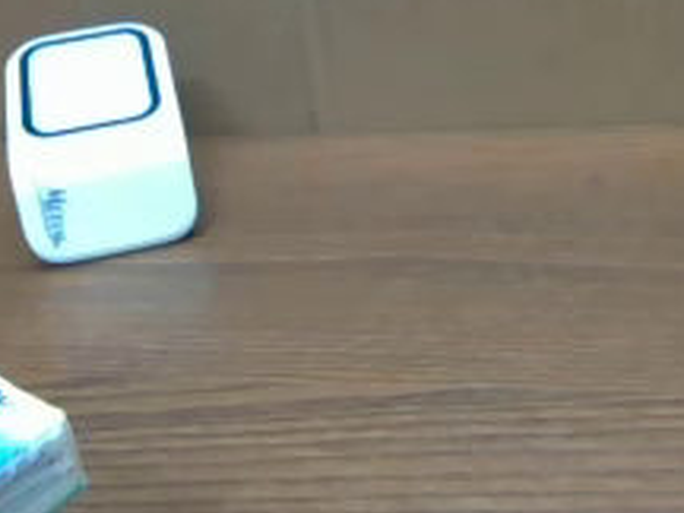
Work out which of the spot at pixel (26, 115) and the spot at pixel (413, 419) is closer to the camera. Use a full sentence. In the depth comparison of the spot at pixel (26, 115) and the spot at pixel (413, 419), the closer one is the spot at pixel (413, 419).
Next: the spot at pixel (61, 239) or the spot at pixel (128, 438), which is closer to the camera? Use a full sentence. Between the spot at pixel (128, 438) and the spot at pixel (61, 239), the nearer to the camera turns out to be the spot at pixel (128, 438).
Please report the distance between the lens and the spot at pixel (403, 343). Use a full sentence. The depth of the spot at pixel (403, 343) is 44.5 centimeters.
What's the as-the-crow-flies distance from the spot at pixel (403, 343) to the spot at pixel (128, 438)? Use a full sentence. The spot at pixel (403, 343) and the spot at pixel (128, 438) sit about 12.0 centimeters from each other.
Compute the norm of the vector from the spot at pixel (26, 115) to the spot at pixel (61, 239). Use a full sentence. distance from the spot at pixel (26, 115) to the spot at pixel (61, 239) is roughly 6.9 centimeters
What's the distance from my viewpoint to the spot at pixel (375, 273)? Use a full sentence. Seen from the camera, the spot at pixel (375, 273) lies at a depth of 49.7 centimeters.
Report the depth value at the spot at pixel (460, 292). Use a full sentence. In this image, the depth of the spot at pixel (460, 292) is roughly 47.5 centimeters.
